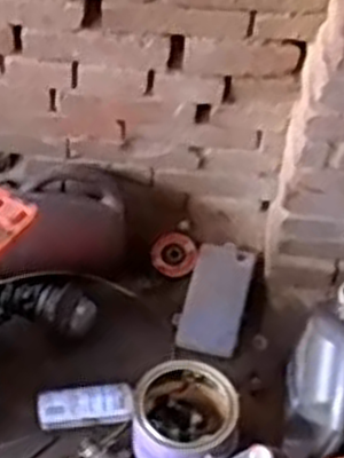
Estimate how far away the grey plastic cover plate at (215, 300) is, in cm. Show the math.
Endpoints: (228, 244), (202, 354)
Physical size ≈ 19.9 cm
Size in the image = √((228 − 202)² + (354 − 244)²) = 113 px
Focal length ≈ 890 px
Distance = focal length × physical size ÷ size in the image = 890 × 19.9 ÷ 113 = 156.7 cm
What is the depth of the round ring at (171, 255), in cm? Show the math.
Endpoints: (173, 230), (173, 279)
Physical size ≈ 8.9 cm
Size in the image = 279 − 230 = 49 px
Distance = focal length × physical size ÷ size in the image = 890 × 8.9 ÷ 49 = 161.7 cm
